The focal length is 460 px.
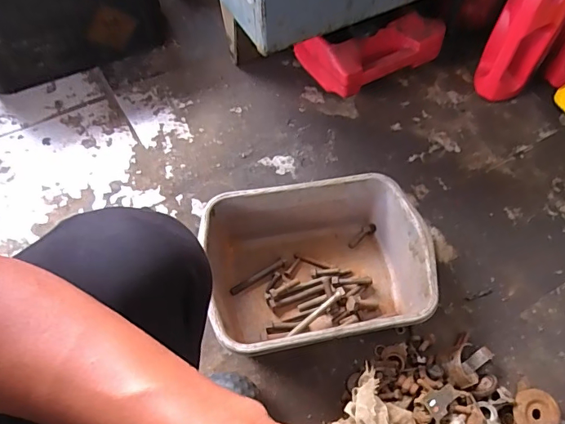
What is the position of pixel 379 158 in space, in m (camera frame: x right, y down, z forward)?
(0.192, -0.103, 0.898)

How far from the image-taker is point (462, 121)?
36.55 inches

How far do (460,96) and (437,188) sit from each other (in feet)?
0.74

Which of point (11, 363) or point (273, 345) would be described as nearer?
point (11, 363)

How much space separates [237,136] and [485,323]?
1.896 feet

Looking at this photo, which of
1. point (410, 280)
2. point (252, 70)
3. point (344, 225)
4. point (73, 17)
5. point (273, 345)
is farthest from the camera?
point (252, 70)

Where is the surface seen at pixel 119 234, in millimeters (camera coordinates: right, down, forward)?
(-114, 17, 330)

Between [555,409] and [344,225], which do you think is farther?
[344,225]

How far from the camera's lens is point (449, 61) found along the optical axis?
3.398 ft

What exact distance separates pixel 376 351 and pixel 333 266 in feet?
0.52

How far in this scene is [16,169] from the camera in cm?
85.6

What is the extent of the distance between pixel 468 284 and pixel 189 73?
705 mm

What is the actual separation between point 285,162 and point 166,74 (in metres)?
0.32

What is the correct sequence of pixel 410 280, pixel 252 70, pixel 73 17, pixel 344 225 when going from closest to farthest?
pixel 410 280 → pixel 344 225 → pixel 73 17 → pixel 252 70

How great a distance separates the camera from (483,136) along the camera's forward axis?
35.81 inches

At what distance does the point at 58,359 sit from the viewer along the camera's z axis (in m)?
0.24

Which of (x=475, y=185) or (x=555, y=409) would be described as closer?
(x=555, y=409)

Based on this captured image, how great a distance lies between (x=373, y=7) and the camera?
0.80 meters

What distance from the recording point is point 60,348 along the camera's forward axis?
9.42 inches

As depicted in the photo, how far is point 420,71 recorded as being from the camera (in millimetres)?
982

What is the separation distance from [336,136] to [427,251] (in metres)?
0.35

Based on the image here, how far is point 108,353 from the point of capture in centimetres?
24.2

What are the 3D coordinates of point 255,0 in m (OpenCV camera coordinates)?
(-0.037, -0.308, 0.717)
